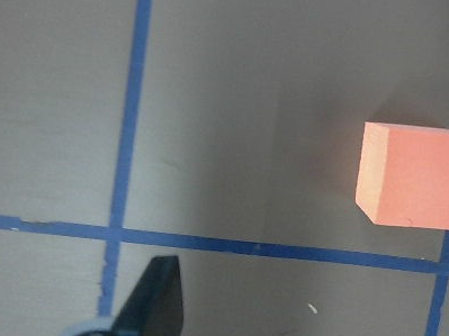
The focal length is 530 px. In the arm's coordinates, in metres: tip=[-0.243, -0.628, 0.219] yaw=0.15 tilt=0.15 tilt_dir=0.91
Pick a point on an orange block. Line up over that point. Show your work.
Orange block: pixel (419, 170)
Where the gripper would land: (289, 165)
Offset right in the picture ≈ 0.076 m
Offset up in the picture ≈ 0.005 m
Picture right, in the arm's axes = (cos(yaw), sin(yaw)) = (cos(0.15), sin(0.15)) = (0.989, 0.149)
Picture up, in the arm's axes = (-sin(yaw), cos(yaw)) = (-0.149, 0.989)
Move = offset right · picture right + offset up · picture up = 0.076 · (0.989, 0.149) + 0.005 · (-0.149, 0.989) = (0.074, 0.016) m
Goal = tip + move = (-0.243, -0.628) + (0.074, 0.016) = (-0.169, -0.612) m
Length of the move = √(0.074² + 0.016²) = 0.076 m
Lined up already (within 0.02 m)? 0.076 ≥ 0.02, so no
